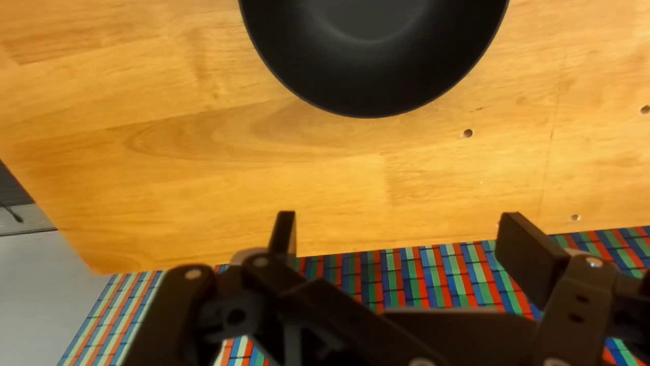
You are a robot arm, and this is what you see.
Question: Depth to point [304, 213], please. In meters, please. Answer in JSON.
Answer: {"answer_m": 0.457}

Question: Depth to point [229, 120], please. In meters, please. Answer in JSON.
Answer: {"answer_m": 0.389}

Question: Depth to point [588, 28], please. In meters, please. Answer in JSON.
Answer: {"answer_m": 0.316}

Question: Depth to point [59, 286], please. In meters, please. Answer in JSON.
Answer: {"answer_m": 1.431}

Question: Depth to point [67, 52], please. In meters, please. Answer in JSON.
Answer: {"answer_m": 0.358}

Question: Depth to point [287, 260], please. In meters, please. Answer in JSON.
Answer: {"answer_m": 0.123}

